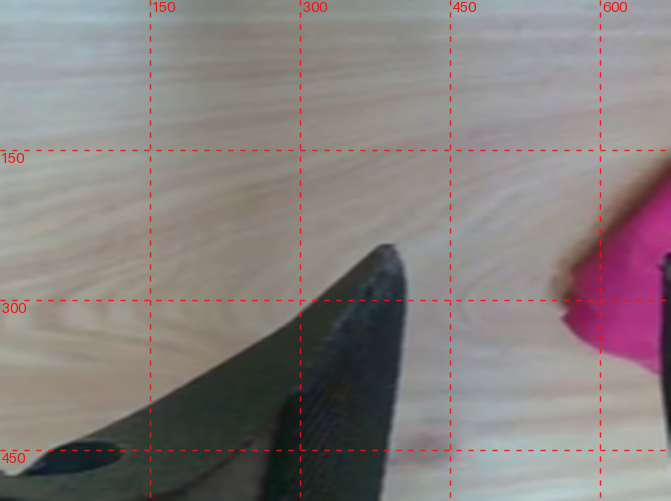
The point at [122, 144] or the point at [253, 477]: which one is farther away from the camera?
It's the point at [122, 144].

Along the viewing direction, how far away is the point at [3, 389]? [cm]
About 22.9 cm from the camera.

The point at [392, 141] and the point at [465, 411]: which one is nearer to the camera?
Pretty sure it's the point at [392, 141].

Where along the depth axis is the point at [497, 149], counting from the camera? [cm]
The camera is 20.7 cm from the point at [497, 149].

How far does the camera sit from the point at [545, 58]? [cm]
19.4 cm or so.

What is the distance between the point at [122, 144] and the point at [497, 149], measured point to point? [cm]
7.4 cm

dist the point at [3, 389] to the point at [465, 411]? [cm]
Close to 10.5 cm.

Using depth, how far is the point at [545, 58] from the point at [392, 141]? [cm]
Close to 3.6 cm.

